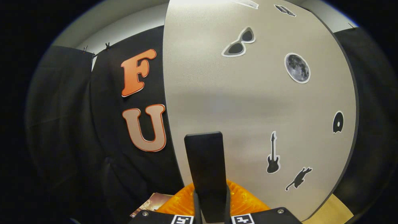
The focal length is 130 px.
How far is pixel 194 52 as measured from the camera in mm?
132

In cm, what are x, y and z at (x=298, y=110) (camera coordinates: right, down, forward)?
(11.6, -0.6, 12.1)

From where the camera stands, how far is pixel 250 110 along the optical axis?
5.10 inches

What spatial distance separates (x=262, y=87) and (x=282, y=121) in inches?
1.93

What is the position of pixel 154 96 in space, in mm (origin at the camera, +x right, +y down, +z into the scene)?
(-239, -100, 665)

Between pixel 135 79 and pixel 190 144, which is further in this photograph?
pixel 135 79

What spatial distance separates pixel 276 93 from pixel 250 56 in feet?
0.18

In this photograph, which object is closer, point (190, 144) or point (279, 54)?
point (190, 144)

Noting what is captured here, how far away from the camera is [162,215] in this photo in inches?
2.31

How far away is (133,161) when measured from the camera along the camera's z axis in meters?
0.75

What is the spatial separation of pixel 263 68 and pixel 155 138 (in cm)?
66.7

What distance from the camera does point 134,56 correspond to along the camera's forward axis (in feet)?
2.29

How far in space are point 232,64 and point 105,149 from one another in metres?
0.99

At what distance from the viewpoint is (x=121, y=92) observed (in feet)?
2.33

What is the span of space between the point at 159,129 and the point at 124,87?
0.37m

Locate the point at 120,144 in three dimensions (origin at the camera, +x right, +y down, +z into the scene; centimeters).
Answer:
(-53.9, 22.7, 74.9)

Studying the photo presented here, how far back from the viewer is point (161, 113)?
645 millimetres

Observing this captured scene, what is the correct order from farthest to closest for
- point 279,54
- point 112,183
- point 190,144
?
point 112,183 > point 279,54 > point 190,144

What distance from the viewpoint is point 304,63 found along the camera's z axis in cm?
11.3

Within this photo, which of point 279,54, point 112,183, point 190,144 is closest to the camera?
point 190,144

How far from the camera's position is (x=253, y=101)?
12.8cm

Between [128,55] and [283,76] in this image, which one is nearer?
[283,76]

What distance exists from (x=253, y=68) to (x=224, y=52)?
1.43 inches
